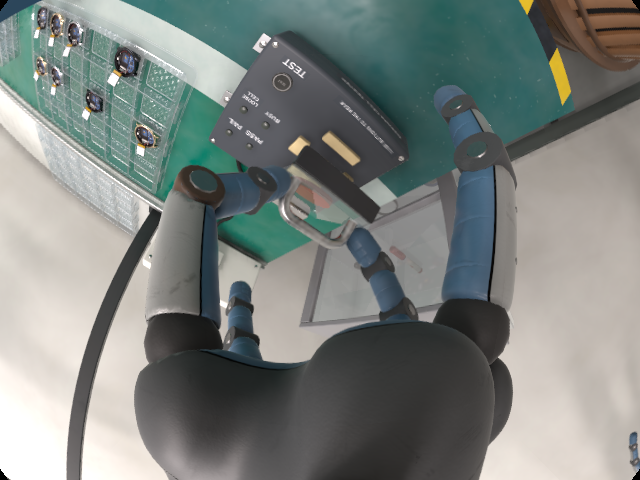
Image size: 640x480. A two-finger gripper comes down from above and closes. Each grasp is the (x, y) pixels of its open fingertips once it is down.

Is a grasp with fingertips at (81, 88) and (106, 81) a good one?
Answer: No

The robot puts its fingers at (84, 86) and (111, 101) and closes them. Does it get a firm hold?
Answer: Yes

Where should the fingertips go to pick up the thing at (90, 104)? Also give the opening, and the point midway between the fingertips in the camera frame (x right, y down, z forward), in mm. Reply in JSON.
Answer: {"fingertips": [[90, 83], [97, 116]], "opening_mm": 65, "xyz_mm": [-360, -222, 205]}

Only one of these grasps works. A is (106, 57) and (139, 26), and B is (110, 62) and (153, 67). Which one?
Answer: B

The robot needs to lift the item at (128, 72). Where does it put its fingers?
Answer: [[121, 37], [138, 83]]

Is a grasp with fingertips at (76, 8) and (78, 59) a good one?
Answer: Yes

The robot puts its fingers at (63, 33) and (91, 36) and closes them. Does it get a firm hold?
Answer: No

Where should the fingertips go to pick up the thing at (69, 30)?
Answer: [[75, 13], [82, 54]]

